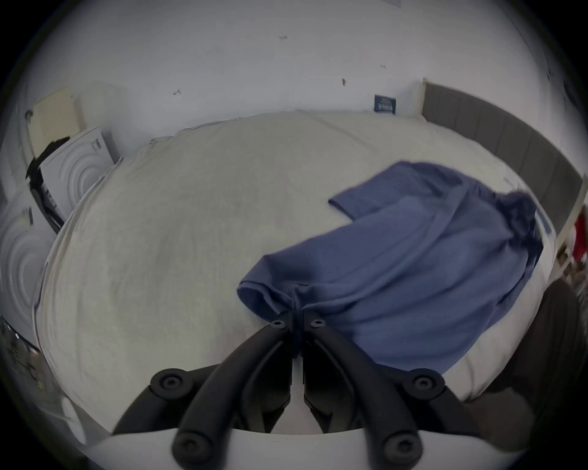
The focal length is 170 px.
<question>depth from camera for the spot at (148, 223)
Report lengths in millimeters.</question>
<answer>around 207 mm</answer>
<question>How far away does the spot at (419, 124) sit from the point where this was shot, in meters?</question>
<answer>around 0.63 m</answer>
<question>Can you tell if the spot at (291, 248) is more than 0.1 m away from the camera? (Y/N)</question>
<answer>Y</answer>
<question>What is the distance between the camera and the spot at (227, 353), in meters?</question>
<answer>around 0.11 m</answer>
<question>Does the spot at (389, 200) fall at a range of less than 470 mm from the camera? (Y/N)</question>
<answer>Y</answer>
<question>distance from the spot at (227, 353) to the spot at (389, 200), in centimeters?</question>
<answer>around 24 cm</answer>
